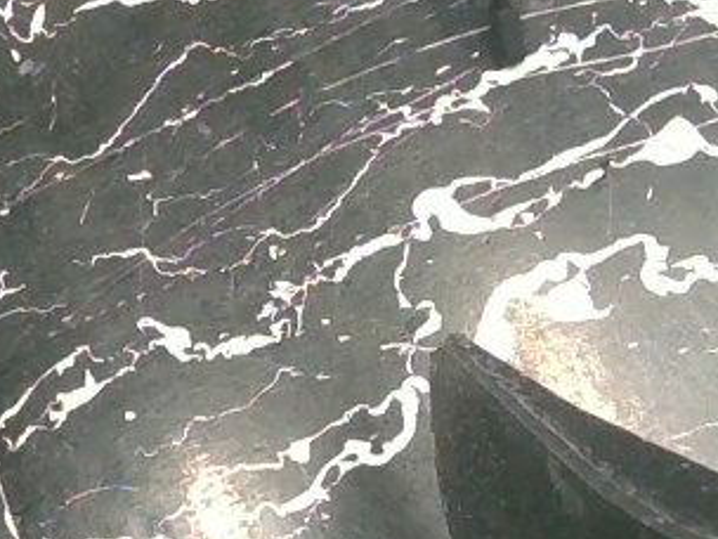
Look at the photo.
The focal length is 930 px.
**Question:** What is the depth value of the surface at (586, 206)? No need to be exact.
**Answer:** about 31 cm

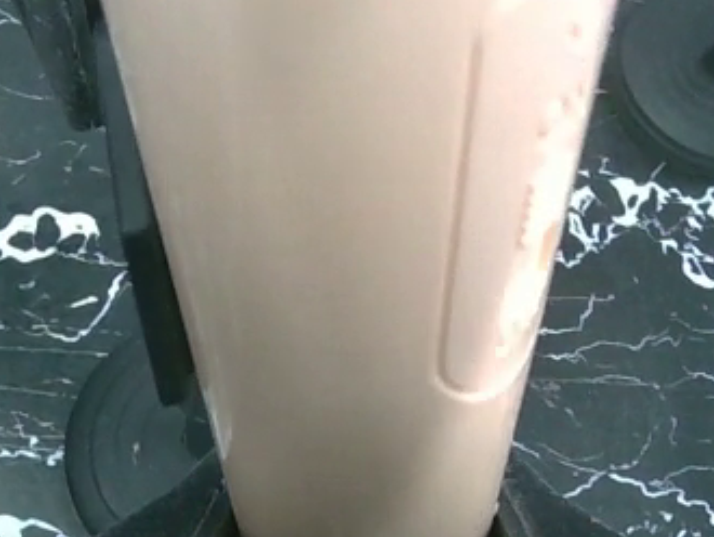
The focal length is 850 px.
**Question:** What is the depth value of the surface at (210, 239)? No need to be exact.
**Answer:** about 7 cm

